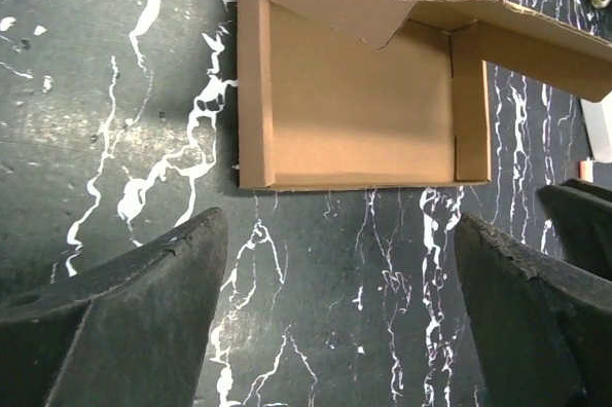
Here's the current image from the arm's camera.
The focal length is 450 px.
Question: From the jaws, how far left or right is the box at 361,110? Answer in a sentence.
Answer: Relative to the jaws, the side-to-side position of the box at 361,110 is 1.2 cm to the right.

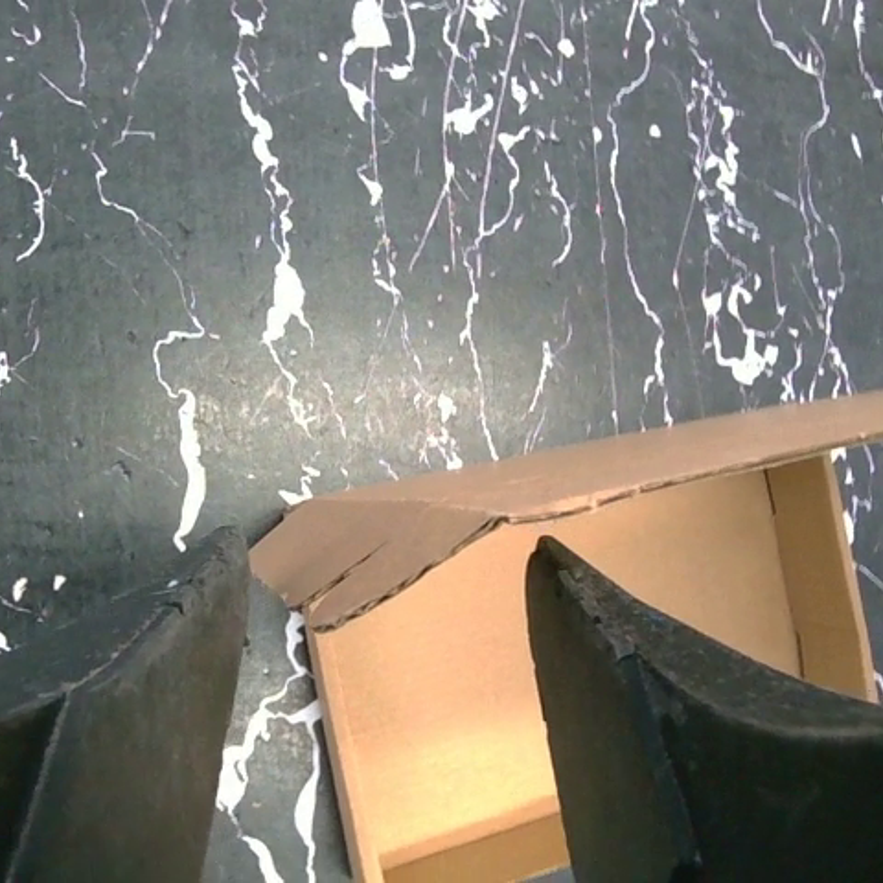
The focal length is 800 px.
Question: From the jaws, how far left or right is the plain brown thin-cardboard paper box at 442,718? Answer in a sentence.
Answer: Relative to the jaws, the side-to-side position of the plain brown thin-cardboard paper box at 442,718 is 1.8 cm to the right.

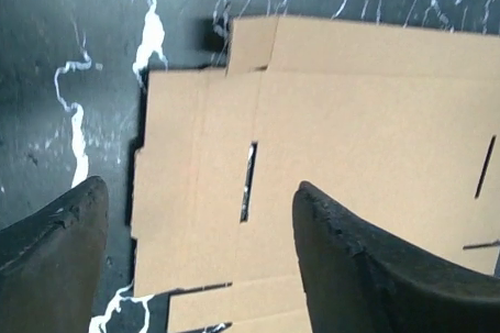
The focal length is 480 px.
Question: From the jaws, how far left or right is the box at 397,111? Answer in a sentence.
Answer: Relative to the jaws, the side-to-side position of the box at 397,111 is 12.3 cm to the right.

